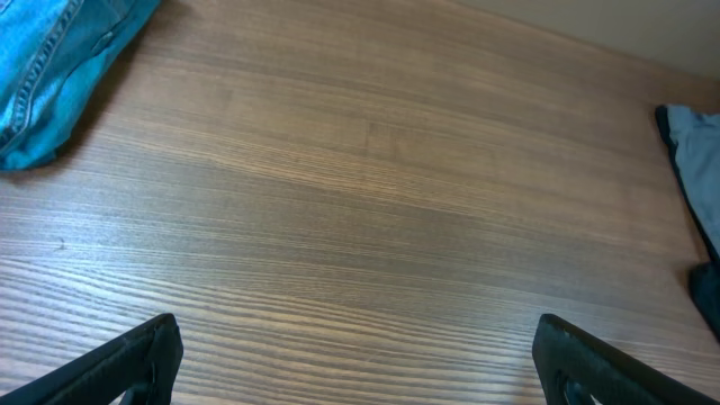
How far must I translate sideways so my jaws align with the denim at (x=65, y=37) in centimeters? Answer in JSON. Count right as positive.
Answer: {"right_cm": -26.6}
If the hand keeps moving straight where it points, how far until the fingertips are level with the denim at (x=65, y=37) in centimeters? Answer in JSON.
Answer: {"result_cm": 28.6}
